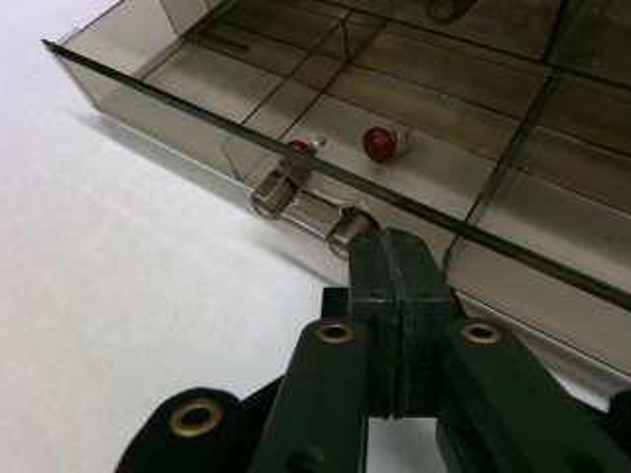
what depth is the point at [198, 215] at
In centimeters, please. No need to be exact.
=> 14 cm
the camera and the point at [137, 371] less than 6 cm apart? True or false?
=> false
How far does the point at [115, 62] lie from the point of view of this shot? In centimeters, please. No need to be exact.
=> 17 cm
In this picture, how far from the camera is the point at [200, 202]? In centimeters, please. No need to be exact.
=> 14 cm
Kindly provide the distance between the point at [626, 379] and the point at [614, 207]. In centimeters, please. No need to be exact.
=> 6 cm
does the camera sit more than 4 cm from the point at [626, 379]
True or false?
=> true
